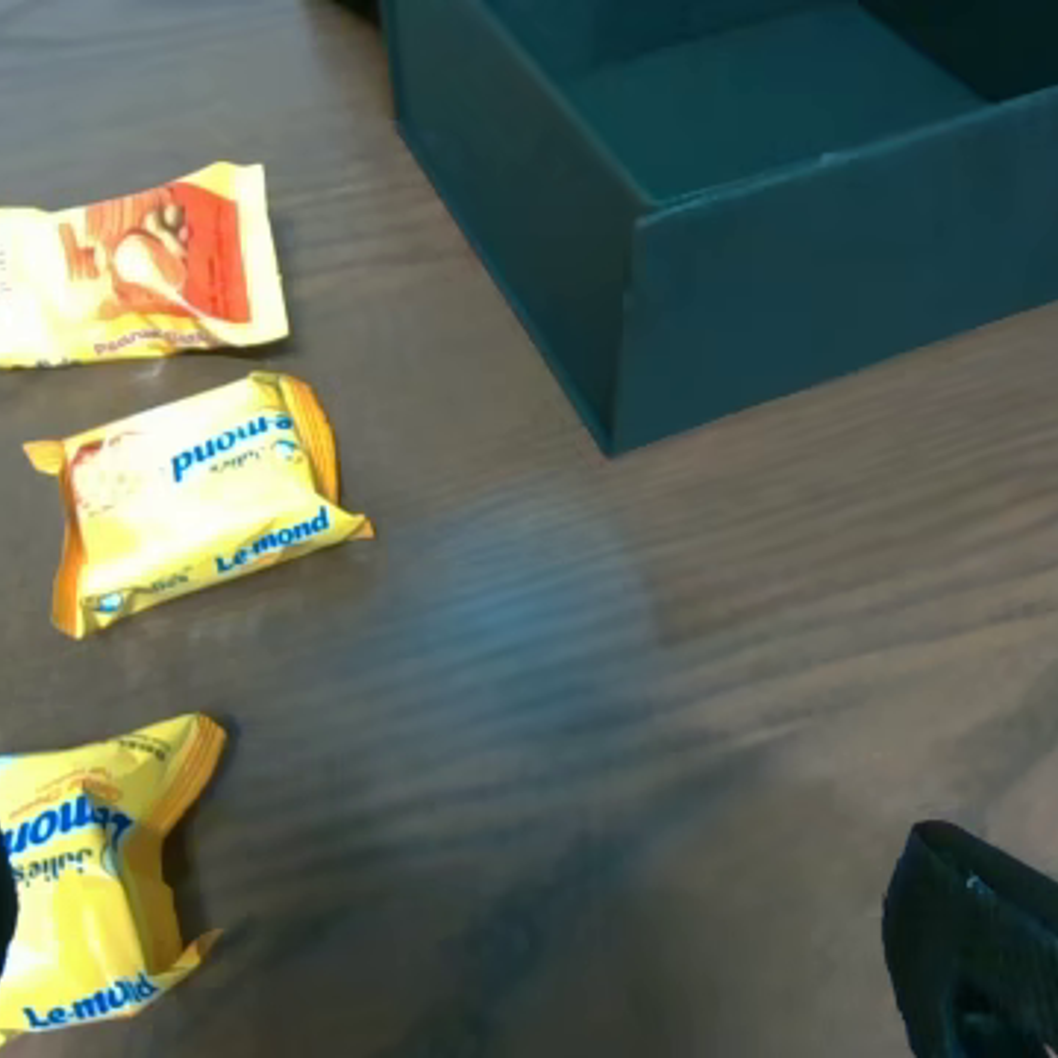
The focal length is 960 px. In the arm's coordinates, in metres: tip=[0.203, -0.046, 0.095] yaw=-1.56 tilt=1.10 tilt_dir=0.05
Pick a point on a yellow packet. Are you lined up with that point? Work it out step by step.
Yellow packet: pixel (195, 483)
Going straight down, the gripper lands at: (478, 1047)
Error right in the image ~ -0.067 m
Error up in the image ~ 0.123 m
Image right, in the arm's axes = (cos(yaw), sin(yaw)) = (cos(-1.56), sin(-1.56)) = (0.011, -1.000)
Image up, in the arm's axes = (-sin(yaw), cos(yaw)) = (1.000, 0.011)
Move = error right * image right + error up * image up = -0.067 * (0.011, -1.000) + 0.123 * (1.000, 0.011) = (0.122, 0.068) m
Goal = tip + move = (0.203, -0.046) + (0.122, 0.068) = (0.325, 0.022) m
Length of the move = sqrt(0.122**2 + 0.068**2) = 0.140 m
Lined up (within 0.02 m)? 0.140 >= 0.02, so no
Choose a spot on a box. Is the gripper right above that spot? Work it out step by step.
Box: pixel (771, 186)
Going straight down, the gripper lands at: (478, 1047)
Error right in the image ~ 0.069 m
Error up in the image ~ 0.151 m
Image right, in the arm's axes = (cos(yaw), sin(yaw)) = (cos(-1.56), sin(-1.56)) = (0.011, -1.000)
Image up, in the arm's axes = (-sin(yaw), cos(yaw)) = (1.000, 0.011)
Move = error right * image right + error up * image up = 0.069 * (0.011, -1.000) + 0.151 * (1.000, 0.011) = (0.152, -0.067) m
Goal = tip + move = (0.203, -0.046) + (0.152, -0.067) = (0.355, -0.113) m
Length of the move = sqrt(0.152**2 + (-0.067)**2) = 0.166 m
Lined up (within 0.02 m)? 0.166 >= 0.02, so no
